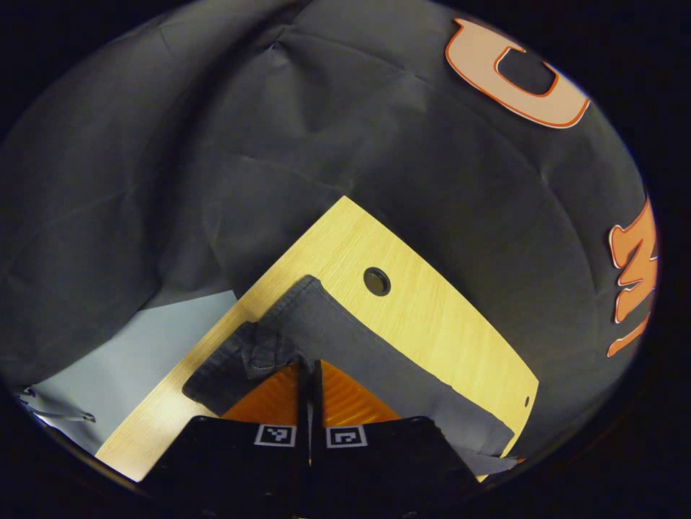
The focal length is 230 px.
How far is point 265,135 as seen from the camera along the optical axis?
383 millimetres

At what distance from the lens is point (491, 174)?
1.017 ft

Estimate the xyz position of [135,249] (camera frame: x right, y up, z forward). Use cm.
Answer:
(-54.7, 3.7, 41.9)

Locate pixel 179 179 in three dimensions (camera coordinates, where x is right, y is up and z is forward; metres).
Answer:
(-0.362, 0.211, 0.387)

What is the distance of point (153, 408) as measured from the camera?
0.124 meters

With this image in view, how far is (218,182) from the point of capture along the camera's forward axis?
0.435 m

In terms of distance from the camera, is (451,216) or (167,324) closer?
(451,216)

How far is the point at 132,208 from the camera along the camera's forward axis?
1.074 ft

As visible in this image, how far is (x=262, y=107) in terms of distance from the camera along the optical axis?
13.18 inches

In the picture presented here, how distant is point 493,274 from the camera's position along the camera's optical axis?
1.372ft

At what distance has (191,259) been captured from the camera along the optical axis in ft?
1.994

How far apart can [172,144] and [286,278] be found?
0.388 m

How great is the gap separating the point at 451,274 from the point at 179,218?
2.227 feet

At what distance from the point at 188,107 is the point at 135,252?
449mm

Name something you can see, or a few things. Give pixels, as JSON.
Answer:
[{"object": "light wooden table", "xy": [427, 310]}]

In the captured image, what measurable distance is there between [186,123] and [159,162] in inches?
4.18

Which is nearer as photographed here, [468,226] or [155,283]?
[468,226]

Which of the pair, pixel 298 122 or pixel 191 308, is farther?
pixel 191 308
